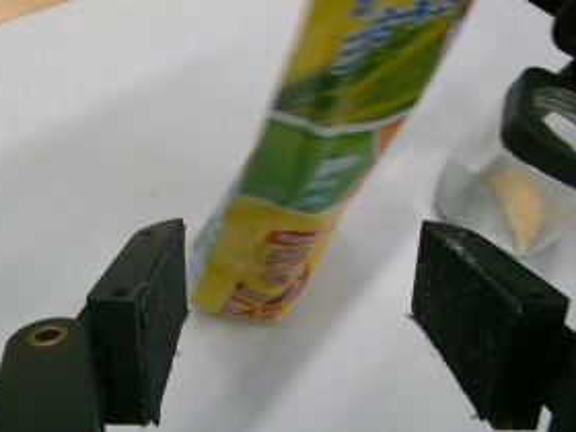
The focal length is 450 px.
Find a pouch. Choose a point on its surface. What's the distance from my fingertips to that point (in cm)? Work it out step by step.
Where the fingertips would meet: at (297, 272), depth ≈ 11.2 cm
Pouch: at (326, 155), depth ≈ 13.3 cm
Ahead = object depth − fingertip depth = 13.3 − 11.2 = 2.1 cm
Right of the fingertips ≈ 1.1 cm
Down from the fingertips ≈ -3.4 cm
Distance = √(ahead² + right² + down²) = √(2.1² + 1.1² + (-3.4)²) = 4.1 cm
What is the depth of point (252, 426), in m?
0.194
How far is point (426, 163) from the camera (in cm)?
31.6
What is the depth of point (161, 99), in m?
0.286
